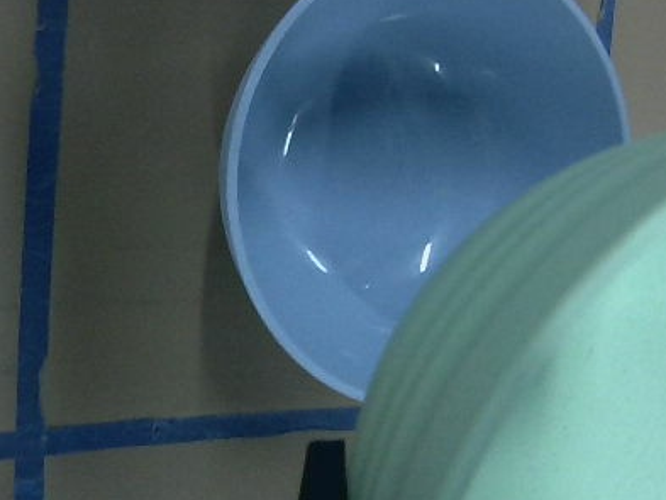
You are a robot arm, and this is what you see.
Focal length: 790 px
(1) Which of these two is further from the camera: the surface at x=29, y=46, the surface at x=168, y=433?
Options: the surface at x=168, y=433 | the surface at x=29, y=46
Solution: the surface at x=168, y=433
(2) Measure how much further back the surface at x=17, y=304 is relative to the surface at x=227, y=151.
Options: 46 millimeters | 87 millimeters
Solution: 46 millimeters
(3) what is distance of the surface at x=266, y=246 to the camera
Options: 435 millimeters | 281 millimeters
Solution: 281 millimeters
